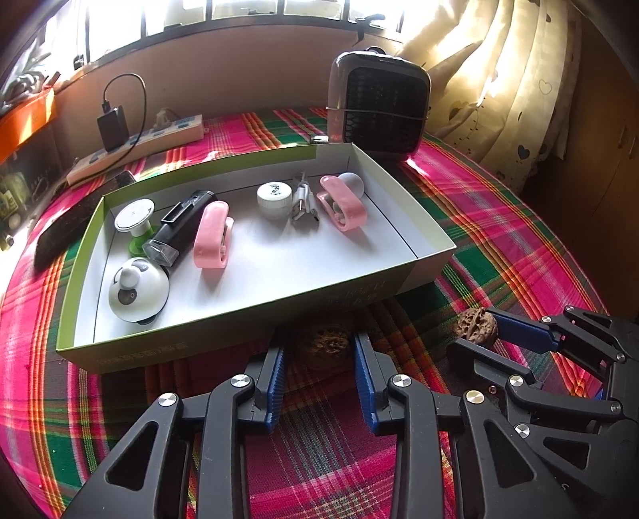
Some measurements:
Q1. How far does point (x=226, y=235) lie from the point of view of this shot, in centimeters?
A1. About 15.8 centimeters.

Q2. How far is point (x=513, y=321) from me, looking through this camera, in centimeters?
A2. About 11.2 centimeters.

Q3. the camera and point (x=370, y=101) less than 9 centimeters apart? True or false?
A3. False.

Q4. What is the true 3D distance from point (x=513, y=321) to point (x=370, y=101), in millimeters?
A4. About 238 millimeters.

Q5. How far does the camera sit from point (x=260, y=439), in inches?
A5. About 3.7 inches.

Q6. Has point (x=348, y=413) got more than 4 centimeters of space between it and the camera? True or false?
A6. True.

